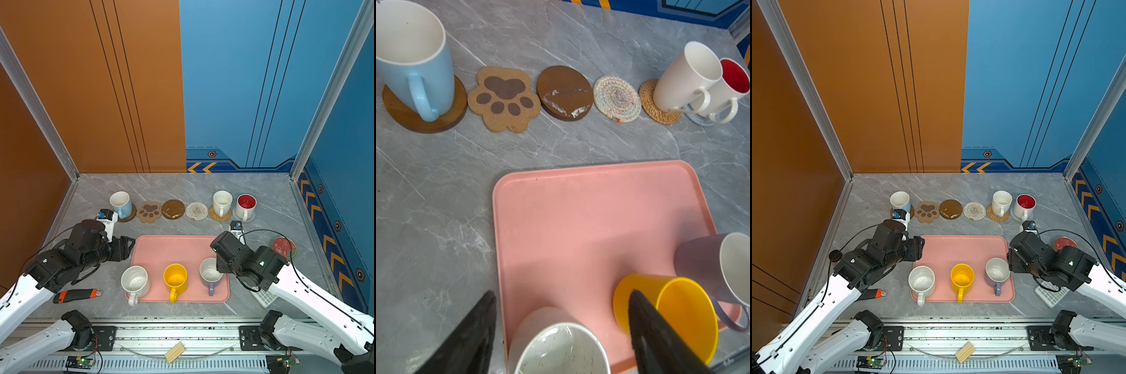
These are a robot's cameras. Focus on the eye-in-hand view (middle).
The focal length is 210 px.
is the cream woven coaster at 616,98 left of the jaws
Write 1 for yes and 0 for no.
0
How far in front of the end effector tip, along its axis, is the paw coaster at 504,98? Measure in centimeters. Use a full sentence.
The approach-axis offset between the TCP and the paw coaster at 504,98 is 31.7 cm.
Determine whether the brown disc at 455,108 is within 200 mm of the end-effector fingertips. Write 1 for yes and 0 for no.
0
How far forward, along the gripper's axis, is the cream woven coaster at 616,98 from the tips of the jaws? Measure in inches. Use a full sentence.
The fingertips would come level with the cream woven coaster at 616,98 after a forward move of 15.3 in.
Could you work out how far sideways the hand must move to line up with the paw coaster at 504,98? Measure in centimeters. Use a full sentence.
The side offset from the fingertips to the paw coaster at 504,98 works out to 9.5 cm left.
